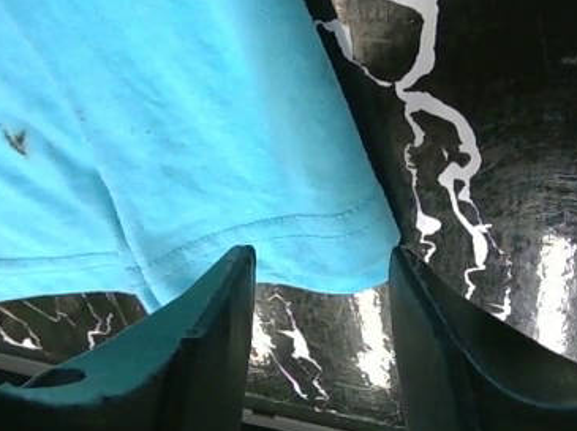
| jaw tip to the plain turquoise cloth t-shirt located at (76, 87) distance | 0.091 m. |
